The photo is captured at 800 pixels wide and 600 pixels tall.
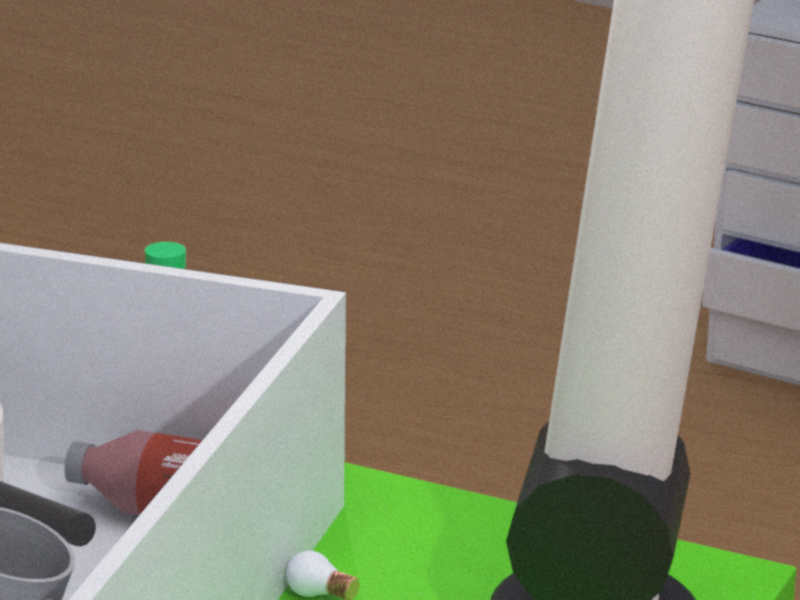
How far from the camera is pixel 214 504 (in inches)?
69.85

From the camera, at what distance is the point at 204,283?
6.571 ft

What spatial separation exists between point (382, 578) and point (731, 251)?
187.8cm

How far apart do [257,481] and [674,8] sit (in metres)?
0.436

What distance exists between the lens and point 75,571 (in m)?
1.955

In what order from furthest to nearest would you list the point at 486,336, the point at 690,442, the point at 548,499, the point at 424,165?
the point at 424,165
the point at 486,336
the point at 690,442
the point at 548,499

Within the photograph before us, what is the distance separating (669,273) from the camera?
1721 millimetres

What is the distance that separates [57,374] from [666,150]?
58.2 centimetres

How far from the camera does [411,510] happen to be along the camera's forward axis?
2.050 meters

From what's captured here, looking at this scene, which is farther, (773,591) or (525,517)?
(773,591)

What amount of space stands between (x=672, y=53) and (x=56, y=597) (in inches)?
19.41

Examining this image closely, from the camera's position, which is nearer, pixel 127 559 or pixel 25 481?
pixel 127 559

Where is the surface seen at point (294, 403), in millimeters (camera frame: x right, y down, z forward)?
(-71, 70, 1906)

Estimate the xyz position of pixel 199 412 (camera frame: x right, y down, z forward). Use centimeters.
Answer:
(-14.5, 8.2, 204.6)

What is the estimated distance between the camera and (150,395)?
2054 mm

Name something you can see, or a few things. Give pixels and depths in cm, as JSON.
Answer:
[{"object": "bulb", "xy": [319, 577], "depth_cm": 191.6}]

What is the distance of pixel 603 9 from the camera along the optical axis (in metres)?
5.226

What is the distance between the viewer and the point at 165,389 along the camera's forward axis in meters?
2.048
